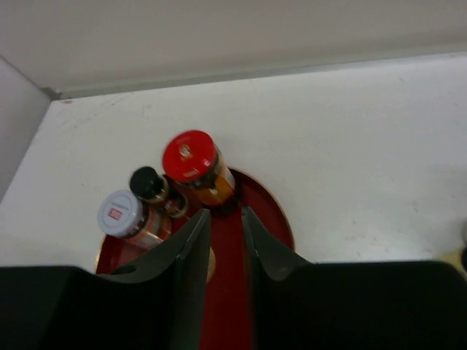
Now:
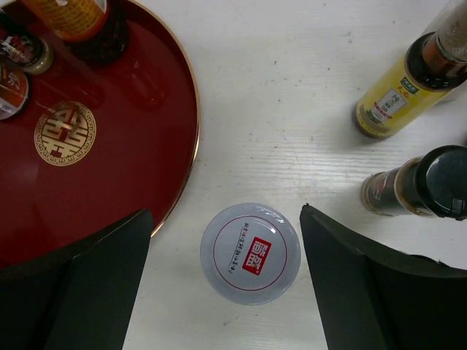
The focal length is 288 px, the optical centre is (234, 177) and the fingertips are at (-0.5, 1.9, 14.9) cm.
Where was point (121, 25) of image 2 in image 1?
[238, 190]
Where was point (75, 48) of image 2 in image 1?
[212, 209]
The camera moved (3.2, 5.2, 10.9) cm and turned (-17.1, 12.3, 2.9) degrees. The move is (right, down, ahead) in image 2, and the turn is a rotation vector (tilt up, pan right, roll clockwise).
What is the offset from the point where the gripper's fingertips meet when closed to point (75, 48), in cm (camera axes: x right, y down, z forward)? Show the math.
Same point in image 1: (212, 209)
Lens distortion: small
With the camera's turn undone = (212, 209) rotated by (17.1, -12.3, -2.9) degrees = (146, 124)
Disparity in y = 124 − 48 = 76 px
Pixels from centre = 124 − 177 = -53 px
Depth = (focal length × move down − pixels from centre × move ahead) ÷ disparity = (288 × 5.2 − (-53) × 10.9) ÷ 76 = (1497.6 − (-577.7)) ÷ 76 = 2075.3 ÷ 76 = 27.3 cm
Right of the camera ≈ -15.3 cm
Down from the camera ≈ -12.5 cm
From the fingertips = (right, down, depth) − fingertips = (-15.3, -12.5, 27.3) − (-0.5, 1.9, 14.9) = (-14.8, -14.4, 12.4) cm
Between the fingers? no
